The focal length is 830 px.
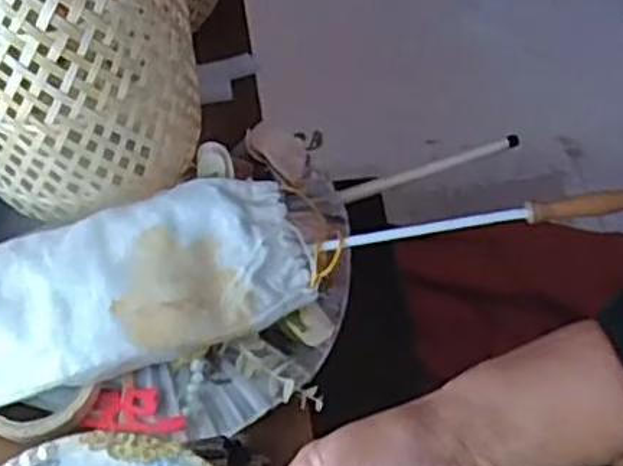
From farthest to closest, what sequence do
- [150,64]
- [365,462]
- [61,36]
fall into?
[150,64]
[61,36]
[365,462]

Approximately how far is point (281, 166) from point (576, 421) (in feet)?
1.262

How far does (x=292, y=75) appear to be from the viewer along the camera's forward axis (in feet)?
7.614

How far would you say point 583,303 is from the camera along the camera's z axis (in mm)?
1609

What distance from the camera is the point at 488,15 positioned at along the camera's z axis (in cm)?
222.9

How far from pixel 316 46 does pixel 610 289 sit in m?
1.105

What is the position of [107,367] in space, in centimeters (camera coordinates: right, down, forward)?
(-15.1, 9.8, 62.5)

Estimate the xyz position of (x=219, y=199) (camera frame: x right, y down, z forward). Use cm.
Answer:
(-7.0, -2.6, 63.6)

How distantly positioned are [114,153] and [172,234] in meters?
0.079

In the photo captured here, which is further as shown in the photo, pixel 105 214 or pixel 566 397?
pixel 105 214

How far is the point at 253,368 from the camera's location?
0.662 m

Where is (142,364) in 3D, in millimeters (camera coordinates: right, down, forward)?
(-127, 98, 635)

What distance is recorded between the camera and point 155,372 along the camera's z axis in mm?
655

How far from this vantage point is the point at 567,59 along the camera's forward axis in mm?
2263

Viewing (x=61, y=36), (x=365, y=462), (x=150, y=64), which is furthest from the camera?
(x=150, y=64)

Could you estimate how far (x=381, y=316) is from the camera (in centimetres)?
161.7

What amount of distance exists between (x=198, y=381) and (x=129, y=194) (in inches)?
6.33

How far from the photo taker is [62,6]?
0.526m

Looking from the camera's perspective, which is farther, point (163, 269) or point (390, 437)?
point (163, 269)

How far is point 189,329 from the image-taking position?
2.045 feet

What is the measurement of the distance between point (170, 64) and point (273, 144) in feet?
0.534

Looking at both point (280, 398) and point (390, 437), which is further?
point (280, 398)
